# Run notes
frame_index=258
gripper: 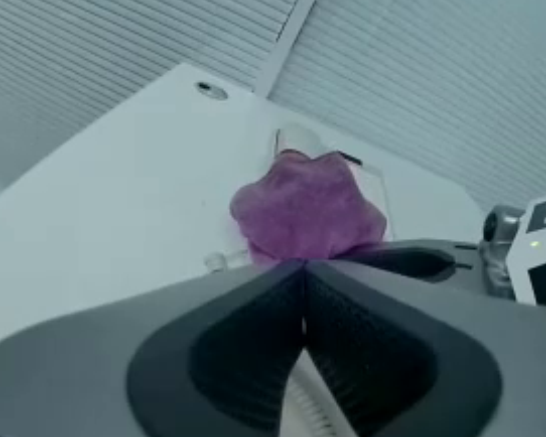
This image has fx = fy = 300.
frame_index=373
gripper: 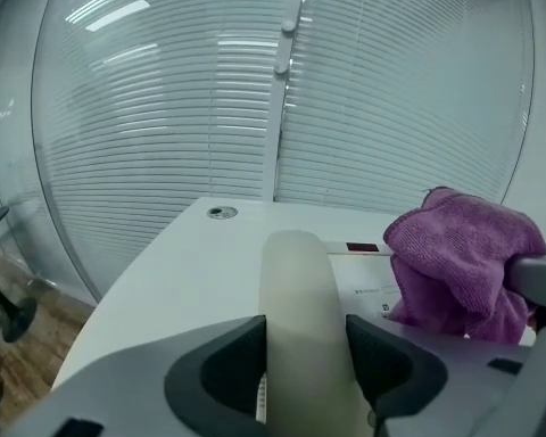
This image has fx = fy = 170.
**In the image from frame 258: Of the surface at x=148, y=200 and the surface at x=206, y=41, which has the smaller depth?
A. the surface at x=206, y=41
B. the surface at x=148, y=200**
B. the surface at x=148, y=200

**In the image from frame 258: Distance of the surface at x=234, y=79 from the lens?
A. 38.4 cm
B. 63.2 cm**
B. 63.2 cm

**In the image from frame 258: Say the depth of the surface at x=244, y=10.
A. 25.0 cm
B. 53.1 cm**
B. 53.1 cm

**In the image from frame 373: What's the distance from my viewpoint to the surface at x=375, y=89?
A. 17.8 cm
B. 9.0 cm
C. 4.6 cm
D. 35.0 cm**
D. 35.0 cm

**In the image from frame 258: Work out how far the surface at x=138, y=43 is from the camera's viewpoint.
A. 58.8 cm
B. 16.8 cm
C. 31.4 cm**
A. 58.8 cm

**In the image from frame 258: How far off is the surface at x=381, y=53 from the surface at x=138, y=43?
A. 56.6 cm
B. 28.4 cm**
A. 56.6 cm

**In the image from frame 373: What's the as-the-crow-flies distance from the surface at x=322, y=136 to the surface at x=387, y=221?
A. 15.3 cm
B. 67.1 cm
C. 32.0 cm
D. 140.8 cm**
C. 32.0 cm

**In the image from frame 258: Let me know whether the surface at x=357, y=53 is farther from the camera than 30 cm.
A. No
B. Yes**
B. Yes

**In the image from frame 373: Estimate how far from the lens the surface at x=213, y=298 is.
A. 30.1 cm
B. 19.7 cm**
B. 19.7 cm

